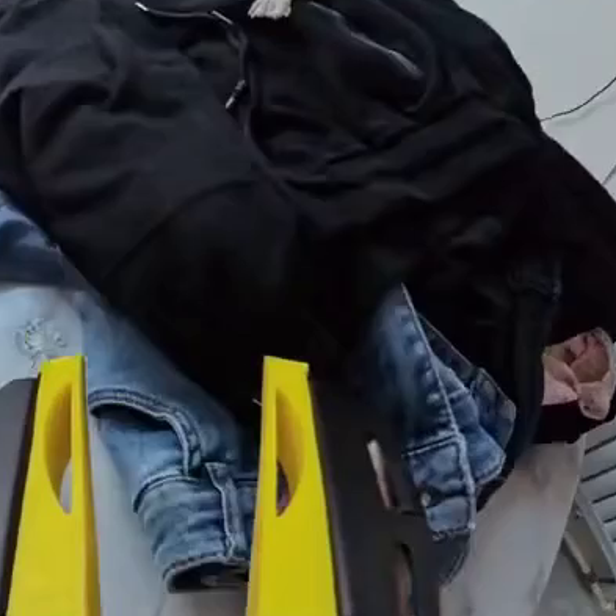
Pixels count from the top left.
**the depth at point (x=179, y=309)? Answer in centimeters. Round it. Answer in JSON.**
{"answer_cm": 25}

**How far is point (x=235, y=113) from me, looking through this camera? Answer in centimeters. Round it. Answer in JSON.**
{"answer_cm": 28}

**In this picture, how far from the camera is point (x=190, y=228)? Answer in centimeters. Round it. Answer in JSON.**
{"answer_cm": 24}

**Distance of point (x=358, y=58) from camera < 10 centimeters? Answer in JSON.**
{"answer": false}

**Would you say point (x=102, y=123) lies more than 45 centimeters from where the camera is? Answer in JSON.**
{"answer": false}

